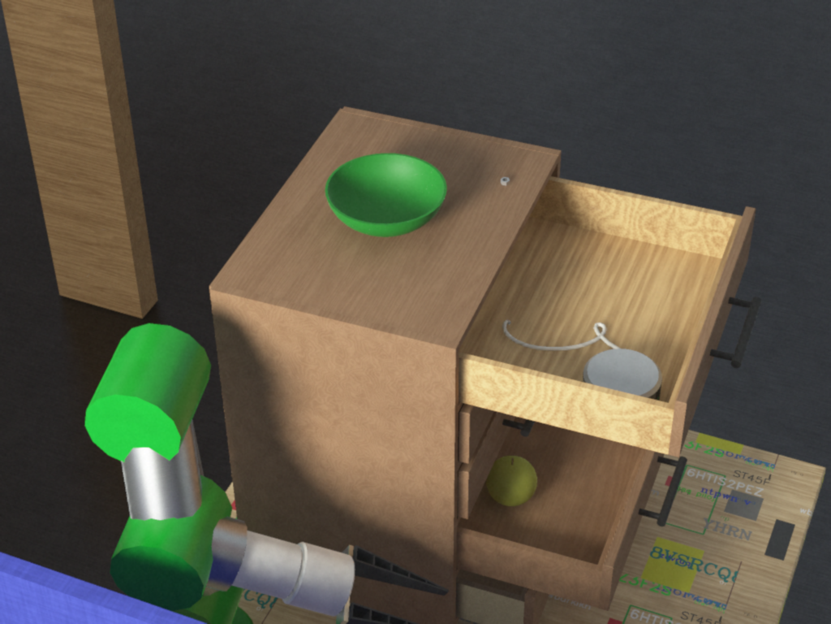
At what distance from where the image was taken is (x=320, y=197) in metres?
1.886

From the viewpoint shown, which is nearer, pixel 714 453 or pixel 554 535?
pixel 554 535

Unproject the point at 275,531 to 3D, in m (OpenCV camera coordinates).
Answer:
(-0.174, 0.273, 1.988)

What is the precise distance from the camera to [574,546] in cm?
195.4

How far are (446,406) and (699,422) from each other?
5.326 ft

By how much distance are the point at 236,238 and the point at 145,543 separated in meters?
2.141

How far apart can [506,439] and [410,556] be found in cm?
24.7

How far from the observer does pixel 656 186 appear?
152.75 inches

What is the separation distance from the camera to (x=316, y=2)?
4565 mm

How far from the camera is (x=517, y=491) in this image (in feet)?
6.458

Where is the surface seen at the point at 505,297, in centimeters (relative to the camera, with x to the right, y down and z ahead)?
(10.6, -1.7, 188.2)

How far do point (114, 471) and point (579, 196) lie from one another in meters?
1.526

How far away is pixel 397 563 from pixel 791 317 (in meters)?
1.806

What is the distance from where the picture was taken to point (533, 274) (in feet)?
6.283

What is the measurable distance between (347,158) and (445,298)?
288mm

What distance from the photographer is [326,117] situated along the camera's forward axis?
162.19 inches

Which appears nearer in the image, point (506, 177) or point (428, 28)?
point (506, 177)

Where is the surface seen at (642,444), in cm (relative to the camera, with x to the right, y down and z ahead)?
(24.0, 14.0, 169.4)

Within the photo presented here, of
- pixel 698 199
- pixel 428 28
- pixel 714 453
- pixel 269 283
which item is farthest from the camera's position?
pixel 428 28

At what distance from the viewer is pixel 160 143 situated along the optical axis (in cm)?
403.7

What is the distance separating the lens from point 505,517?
1.991 metres

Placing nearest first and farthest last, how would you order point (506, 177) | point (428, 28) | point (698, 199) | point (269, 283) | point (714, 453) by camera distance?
point (269, 283), point (506, 177), point (714, 453), point (698, 199), point (428, 28)
